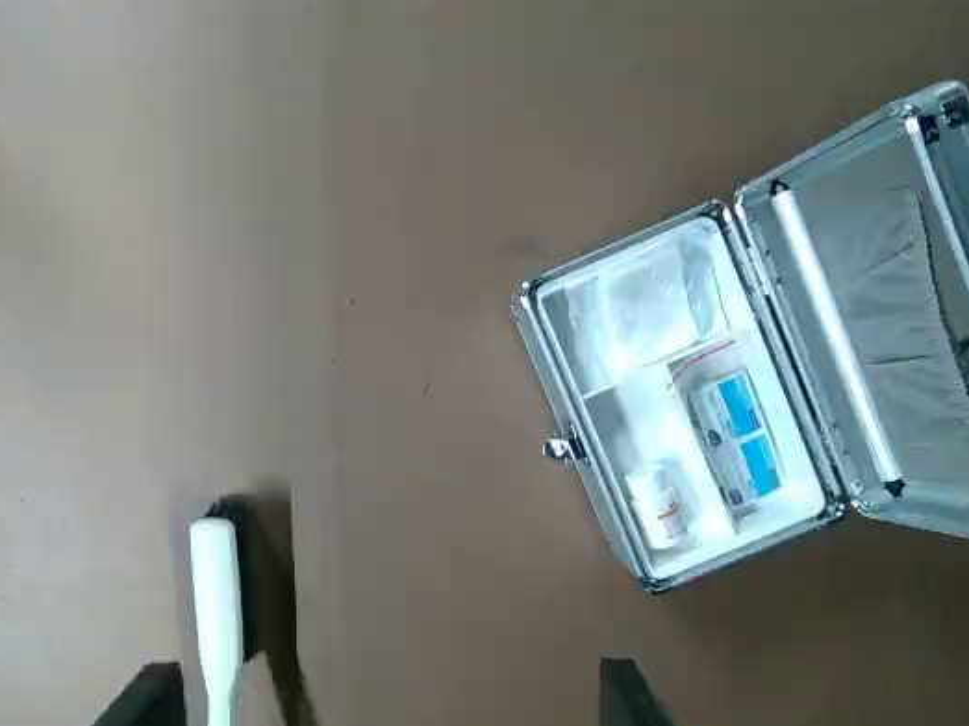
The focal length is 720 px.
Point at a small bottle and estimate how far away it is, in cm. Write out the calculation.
Position in the image: (660, 510)
Endpoints: (643, 469), (673, 544)
Apparent size = √((673 - 643)² + (544 - 469)²) = 81 px
Actual size ≈ 6.0 cm
Distance = focal length × actual size / apparent size = 720 × 6.0 / 81 = 53.3 cm
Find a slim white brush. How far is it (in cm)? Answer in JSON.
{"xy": [210, 534], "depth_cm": 59.5}
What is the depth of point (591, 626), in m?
0.647
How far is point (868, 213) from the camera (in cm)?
42.5
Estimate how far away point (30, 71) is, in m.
0.624
